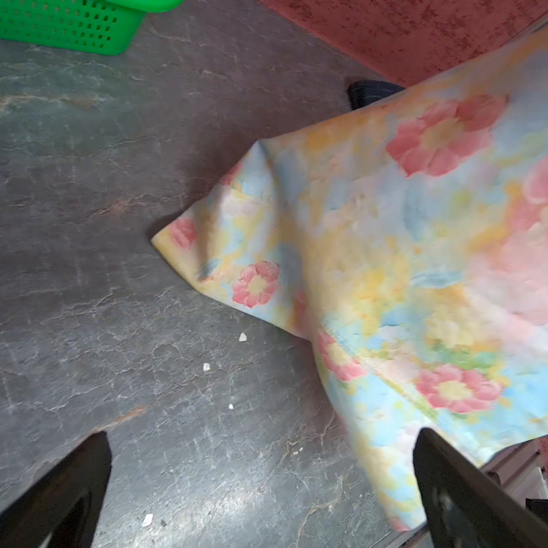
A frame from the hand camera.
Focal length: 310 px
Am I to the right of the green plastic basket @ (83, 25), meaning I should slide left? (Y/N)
Y.
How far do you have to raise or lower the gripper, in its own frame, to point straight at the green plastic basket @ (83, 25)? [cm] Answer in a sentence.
In the end effector's frame, the green plastic basket @ (83, 25)'s up/down displacement from the approach line is 14.5 cm up.
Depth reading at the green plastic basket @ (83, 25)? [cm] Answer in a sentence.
The green plastic basket @ (83, 25) lies at roughly 26.2 cm from the camera.
